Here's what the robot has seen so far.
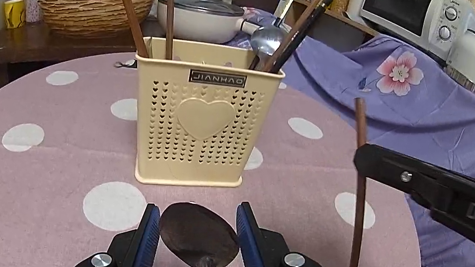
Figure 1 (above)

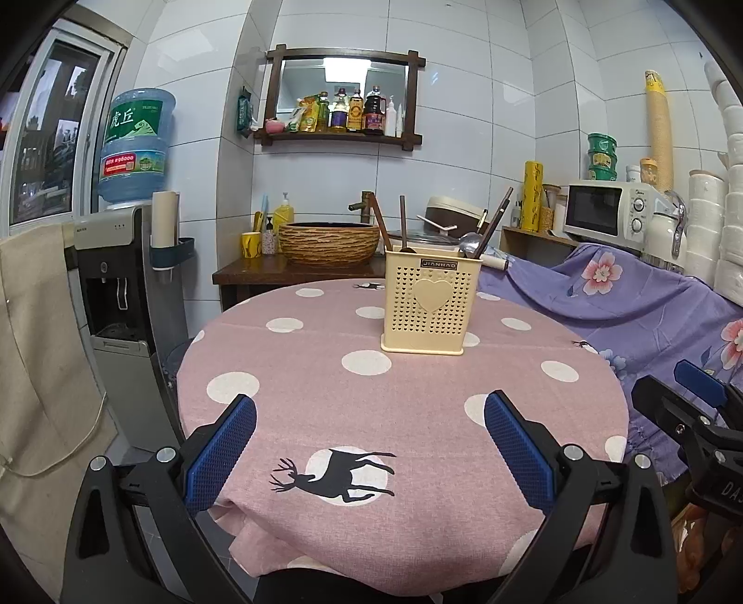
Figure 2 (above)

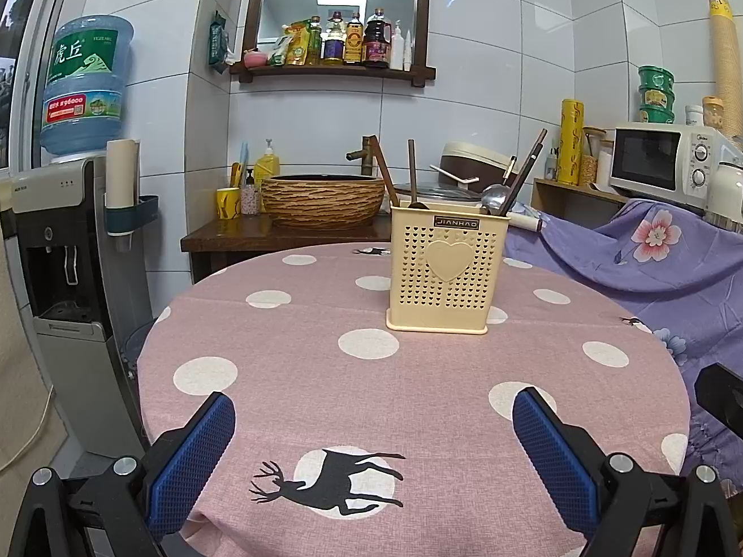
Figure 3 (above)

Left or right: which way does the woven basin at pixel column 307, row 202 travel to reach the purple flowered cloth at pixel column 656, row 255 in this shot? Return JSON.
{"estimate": "right"}
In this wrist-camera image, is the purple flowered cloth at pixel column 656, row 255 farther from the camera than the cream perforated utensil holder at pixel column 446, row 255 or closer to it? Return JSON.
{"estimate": "farther"}
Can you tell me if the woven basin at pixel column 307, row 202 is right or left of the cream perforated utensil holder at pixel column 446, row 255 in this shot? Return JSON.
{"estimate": "left"}
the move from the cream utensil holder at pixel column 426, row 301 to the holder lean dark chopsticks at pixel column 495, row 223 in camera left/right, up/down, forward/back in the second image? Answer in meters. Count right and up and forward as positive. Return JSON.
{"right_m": 0.106, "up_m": 0.117, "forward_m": -0.021}
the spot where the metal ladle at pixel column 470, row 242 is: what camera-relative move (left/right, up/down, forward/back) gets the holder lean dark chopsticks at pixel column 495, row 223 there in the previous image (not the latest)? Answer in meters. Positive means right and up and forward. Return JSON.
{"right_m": -0.028, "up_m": -0.022, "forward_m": 0.039}
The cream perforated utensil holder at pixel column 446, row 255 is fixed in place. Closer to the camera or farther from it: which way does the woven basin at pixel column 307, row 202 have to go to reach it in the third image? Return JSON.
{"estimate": "closer"}
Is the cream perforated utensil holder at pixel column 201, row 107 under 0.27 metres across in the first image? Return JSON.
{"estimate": true}
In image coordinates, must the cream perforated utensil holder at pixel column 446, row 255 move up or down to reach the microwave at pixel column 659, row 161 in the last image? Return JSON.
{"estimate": "up"}
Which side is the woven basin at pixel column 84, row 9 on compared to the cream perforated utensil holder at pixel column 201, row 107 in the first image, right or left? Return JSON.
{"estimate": "left"}
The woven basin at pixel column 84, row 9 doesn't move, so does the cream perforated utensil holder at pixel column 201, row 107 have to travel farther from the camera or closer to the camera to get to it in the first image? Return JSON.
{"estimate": "farther"}
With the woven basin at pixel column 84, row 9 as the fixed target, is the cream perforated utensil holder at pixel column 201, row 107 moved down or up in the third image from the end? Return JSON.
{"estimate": "up"}
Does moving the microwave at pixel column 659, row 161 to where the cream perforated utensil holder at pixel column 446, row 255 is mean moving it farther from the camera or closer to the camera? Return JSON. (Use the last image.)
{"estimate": "closer"}
